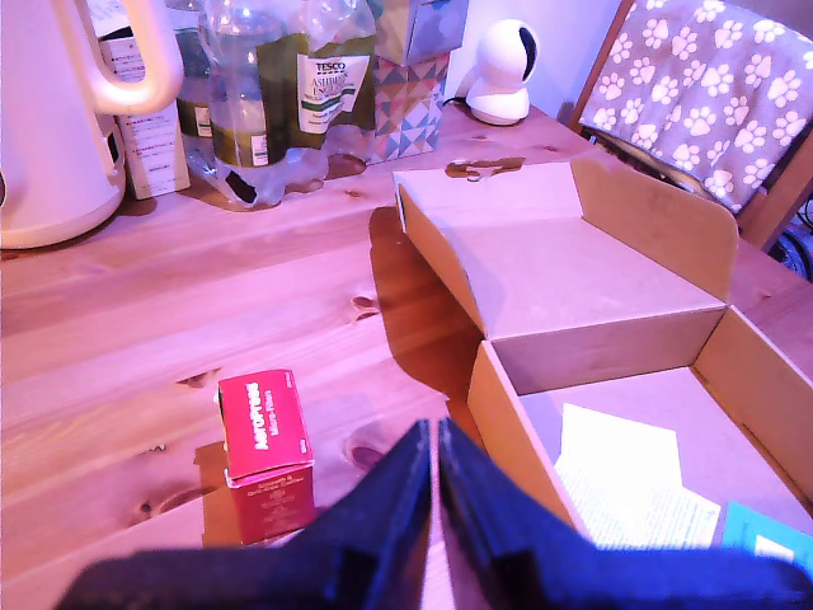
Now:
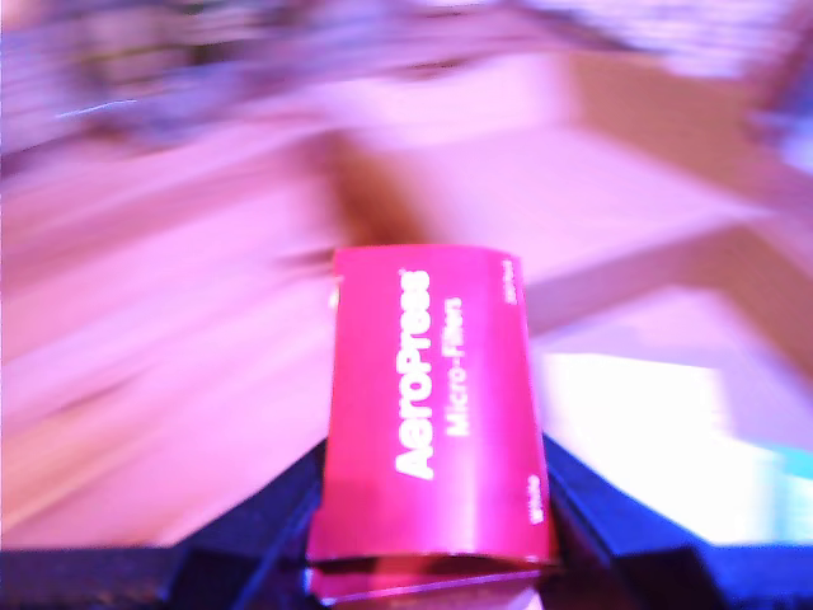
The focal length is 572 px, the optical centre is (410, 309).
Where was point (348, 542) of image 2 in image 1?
moved
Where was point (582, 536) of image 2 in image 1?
on the gripper
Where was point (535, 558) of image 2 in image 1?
moved
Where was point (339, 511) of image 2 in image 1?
moved
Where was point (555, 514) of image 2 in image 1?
on the gripper
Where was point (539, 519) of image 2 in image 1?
moved
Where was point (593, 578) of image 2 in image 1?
on the gripper
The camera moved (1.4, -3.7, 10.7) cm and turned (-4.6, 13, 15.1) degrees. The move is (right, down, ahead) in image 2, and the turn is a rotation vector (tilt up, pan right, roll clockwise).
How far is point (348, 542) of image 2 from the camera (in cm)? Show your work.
Match in image 1: it moved, so can't triangulate
Depth by eye ≈ 8.5 cm
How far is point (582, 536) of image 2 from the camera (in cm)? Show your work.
Match in image 1: it moves with the camera, so can't triangulate
Depth by eye ≈ 8.2 cm
